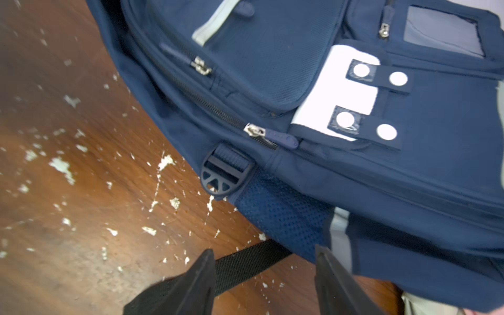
In which horizontal direction in the image must the black buckle located at column 226, row 170 be moved to line up with the gripper?
right
Given the fingertips' 6 in straight-line range, does the metal zipper slider located at column 253, row 130 lie in range?
yes
Does a forward move of 1 in leave the gripper's fingertips short of the black buckle located at column 226, row 170?
yes
